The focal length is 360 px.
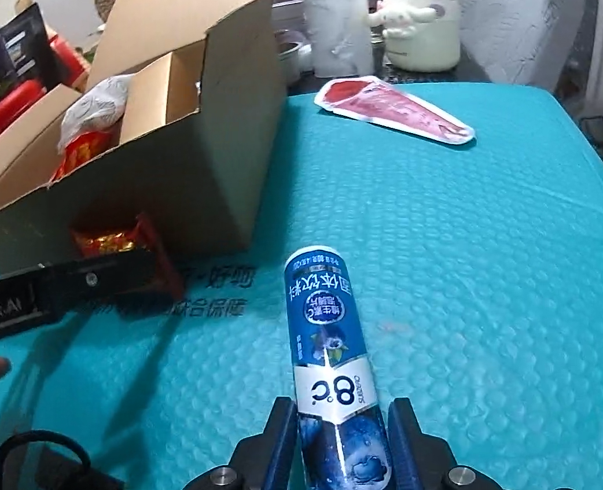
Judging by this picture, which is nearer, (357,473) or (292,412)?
(357,473)

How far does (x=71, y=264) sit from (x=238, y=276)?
0.090 m

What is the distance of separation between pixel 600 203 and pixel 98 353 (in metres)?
0.307

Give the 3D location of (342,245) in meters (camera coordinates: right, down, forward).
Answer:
(0.021, 0.000, 0.187)

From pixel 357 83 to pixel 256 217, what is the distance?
19.0 centimetres

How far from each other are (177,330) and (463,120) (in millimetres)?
250

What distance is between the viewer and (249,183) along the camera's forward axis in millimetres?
211

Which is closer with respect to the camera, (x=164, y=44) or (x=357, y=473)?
(x=357, y=473)

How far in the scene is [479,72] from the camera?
15.89 inches

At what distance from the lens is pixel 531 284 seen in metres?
0.139

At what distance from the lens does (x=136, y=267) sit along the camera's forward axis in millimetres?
152

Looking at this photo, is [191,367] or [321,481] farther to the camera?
[191,367]

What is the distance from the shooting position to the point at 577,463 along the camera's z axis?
8.0cm

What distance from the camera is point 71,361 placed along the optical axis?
17.3 centimetres

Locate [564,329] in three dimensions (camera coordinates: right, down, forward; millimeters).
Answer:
(112, 31, 119)

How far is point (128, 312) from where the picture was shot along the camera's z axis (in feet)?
0.620

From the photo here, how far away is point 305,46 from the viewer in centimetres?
42.8

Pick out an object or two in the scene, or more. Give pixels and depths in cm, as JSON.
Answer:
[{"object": "flat red pouch", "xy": [397, 110], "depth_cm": 27.0}, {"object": "mat", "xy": [524, 324], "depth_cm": 12.7}, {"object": "frosted cup", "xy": [339, 29], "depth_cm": 37.4}, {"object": "red packet", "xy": [119, 243], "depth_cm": 16.5}, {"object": "white kettle", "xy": [420, 17], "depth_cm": 32.5}, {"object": "blue tube", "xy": [339, 382], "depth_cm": 10.2}]
